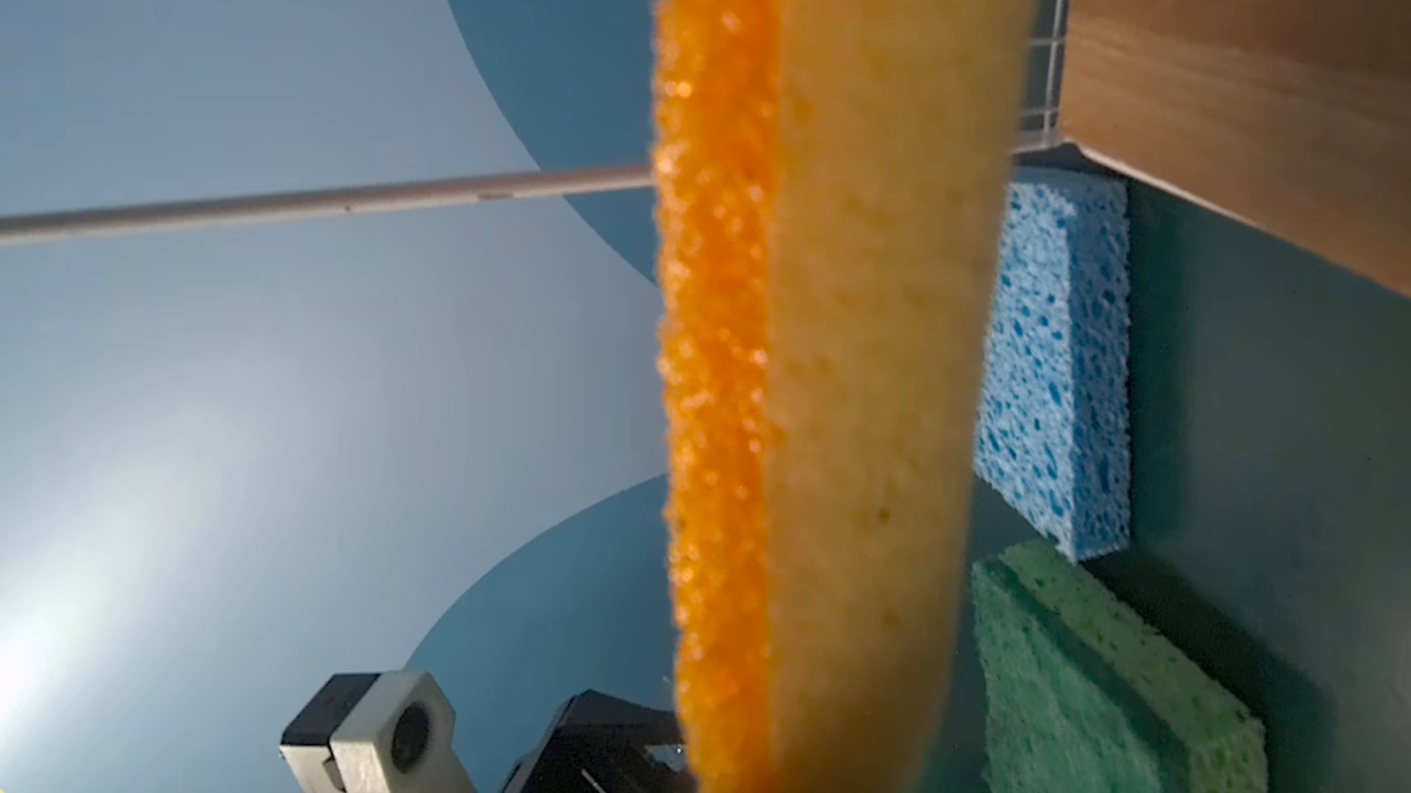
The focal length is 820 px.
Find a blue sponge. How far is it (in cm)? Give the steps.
Pixel: (1055, 459)
Edges: (1052, 171), (1052, 541)
Span in the image = 541 - 171 = 370 px
Real span ≈ 7.4 cm
Distance = focal length * real span / span in the image = 820 * 7.4 / 370 = 16.4 cm
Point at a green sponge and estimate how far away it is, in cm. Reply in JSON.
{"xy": [1121, 743], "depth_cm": 14.9}
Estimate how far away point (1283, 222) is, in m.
0.11
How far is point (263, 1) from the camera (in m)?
0.56
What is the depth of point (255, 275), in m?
0.61
